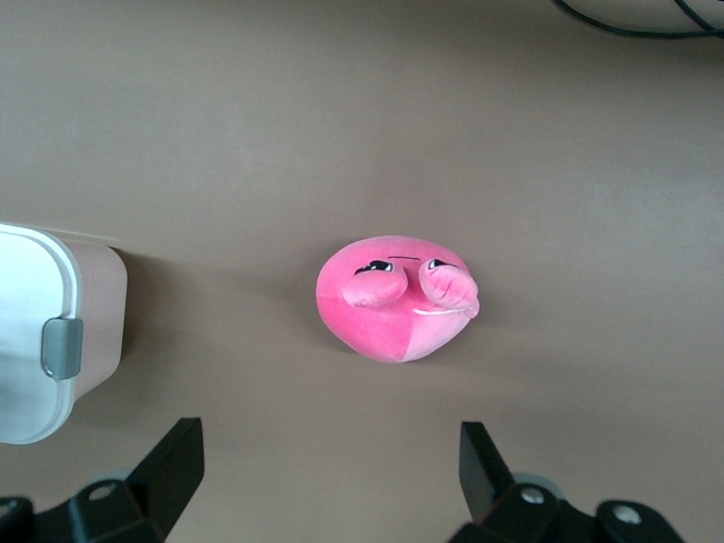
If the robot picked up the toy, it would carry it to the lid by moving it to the left in the frame.
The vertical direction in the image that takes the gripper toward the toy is up.
